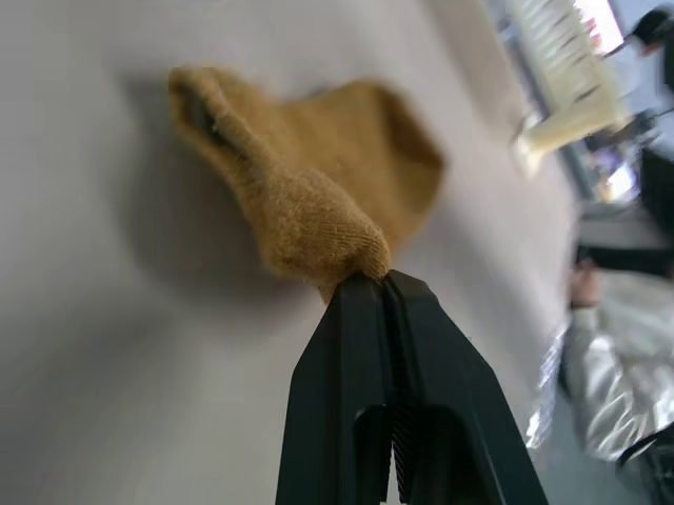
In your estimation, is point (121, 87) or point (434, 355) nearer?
point (434, 355)

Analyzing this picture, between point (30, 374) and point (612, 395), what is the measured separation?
101.7cm

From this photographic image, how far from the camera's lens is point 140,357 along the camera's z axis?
9.7 cm

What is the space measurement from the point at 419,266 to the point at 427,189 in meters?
0.040

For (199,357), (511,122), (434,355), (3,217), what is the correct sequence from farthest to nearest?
(511,122) > (199,357) > (3,217) > (434,355)

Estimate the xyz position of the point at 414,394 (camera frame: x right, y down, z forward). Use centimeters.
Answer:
(1.1, 2.0, 6.0)

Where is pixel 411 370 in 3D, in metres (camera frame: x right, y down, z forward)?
(0.011, 0.018, 0.064)

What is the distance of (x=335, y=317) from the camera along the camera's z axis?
7.5cm

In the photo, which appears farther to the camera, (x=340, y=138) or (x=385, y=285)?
(x=340, y=138)

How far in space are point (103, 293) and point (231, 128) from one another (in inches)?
2.09

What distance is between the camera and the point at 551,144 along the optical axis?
47.1 cm

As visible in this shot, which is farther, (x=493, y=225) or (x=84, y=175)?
(x=493, y=225)

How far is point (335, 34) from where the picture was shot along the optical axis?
22.8 centimetres

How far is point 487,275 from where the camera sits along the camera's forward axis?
0.881ft

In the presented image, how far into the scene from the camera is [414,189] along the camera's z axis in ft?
0.685

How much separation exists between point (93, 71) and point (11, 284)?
63 mm

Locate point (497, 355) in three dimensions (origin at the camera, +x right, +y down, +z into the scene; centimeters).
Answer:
(9.6, 6.0, 24.5)

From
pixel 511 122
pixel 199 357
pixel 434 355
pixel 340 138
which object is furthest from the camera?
pixel 511 122

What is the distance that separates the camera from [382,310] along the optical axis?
0.081 meters

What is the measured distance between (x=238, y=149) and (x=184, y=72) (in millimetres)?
33

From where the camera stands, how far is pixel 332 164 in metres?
0.178

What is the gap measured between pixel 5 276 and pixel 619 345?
42.46 inches

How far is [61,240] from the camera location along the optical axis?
0.093m
